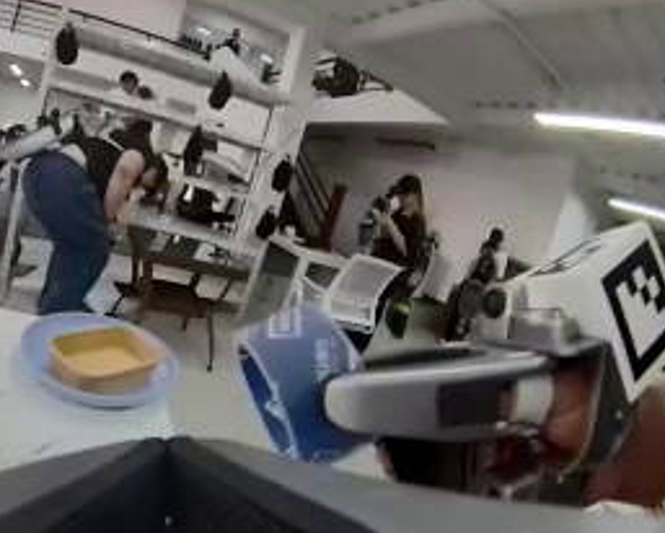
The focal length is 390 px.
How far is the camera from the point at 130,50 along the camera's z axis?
228.5 centimetres

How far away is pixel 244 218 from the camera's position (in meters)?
3.550

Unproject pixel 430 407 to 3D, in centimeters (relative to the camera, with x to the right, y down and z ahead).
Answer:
(4.5, 6.0, 17.8)

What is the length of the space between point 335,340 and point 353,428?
46 mm

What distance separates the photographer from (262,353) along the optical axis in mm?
197

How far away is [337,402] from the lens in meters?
0.181

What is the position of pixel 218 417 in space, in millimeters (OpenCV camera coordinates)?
(-505, 747, 1797)

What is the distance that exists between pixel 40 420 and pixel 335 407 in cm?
39.5

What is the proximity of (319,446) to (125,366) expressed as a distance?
0.471 meters

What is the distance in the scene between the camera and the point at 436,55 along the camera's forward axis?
3872mm

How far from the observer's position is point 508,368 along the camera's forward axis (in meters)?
0.182

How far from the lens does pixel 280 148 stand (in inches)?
133.03

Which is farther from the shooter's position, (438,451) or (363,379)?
(438,451)

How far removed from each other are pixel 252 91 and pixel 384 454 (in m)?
3.283

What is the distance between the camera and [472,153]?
6020mm

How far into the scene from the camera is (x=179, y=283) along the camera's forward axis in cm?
240.3

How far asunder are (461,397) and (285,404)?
7.9 cm

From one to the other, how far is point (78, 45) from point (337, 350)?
2965 mm

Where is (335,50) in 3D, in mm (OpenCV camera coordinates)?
(153, -2120, 3763)
